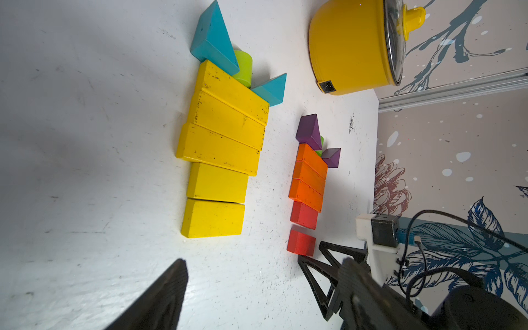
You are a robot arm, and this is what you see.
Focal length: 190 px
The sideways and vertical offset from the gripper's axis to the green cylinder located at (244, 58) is 2.0 cm to the left and 9.0 cm up.
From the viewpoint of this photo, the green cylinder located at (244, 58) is 20.4 cm away.
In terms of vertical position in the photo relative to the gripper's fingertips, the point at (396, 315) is further down.
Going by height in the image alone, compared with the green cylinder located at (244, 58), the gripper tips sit lower.
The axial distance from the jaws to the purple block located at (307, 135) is 21.5 cm.
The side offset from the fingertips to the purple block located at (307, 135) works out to 7.0 cm to the right.
